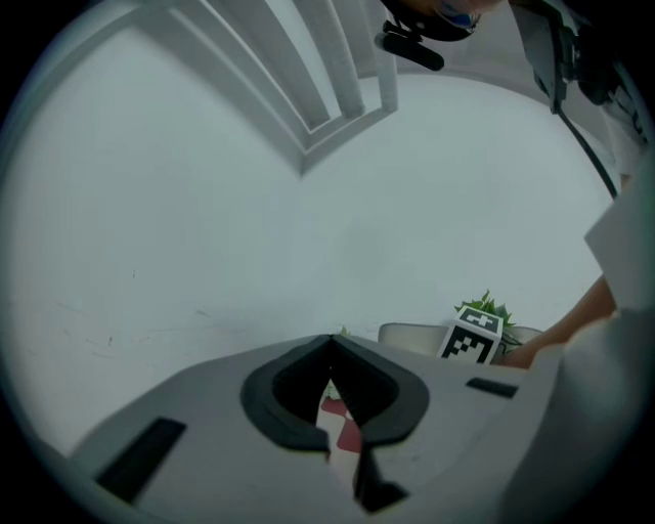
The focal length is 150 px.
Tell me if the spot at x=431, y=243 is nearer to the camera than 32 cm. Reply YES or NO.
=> NO
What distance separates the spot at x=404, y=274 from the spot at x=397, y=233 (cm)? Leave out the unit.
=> 15.3
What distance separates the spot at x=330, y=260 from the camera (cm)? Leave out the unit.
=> 62.5
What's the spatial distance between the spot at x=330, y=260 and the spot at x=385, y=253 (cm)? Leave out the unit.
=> 21.9
